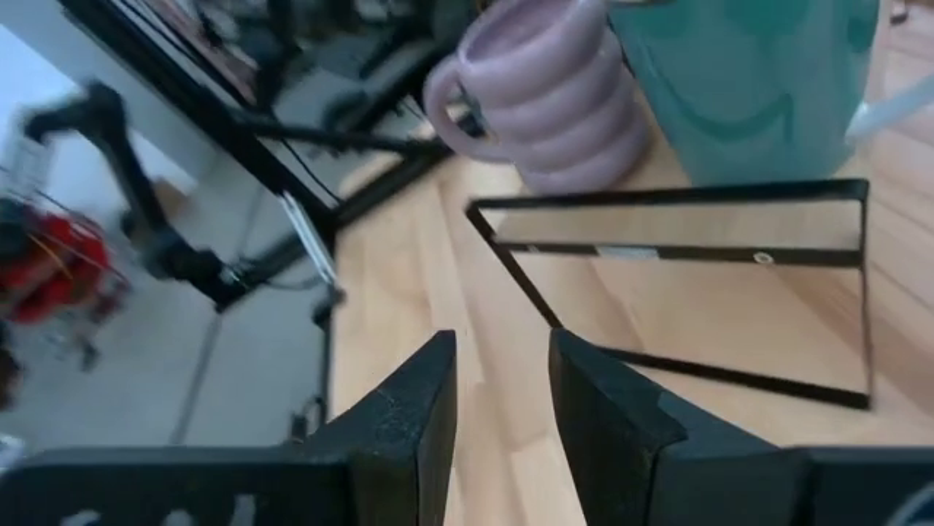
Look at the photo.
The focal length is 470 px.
How should the jaws travel relative to themselves to get to the green mug? Measure in cm. Round it. 10 centimeters to the right; 6 centimeters up; 10 centimeters forward
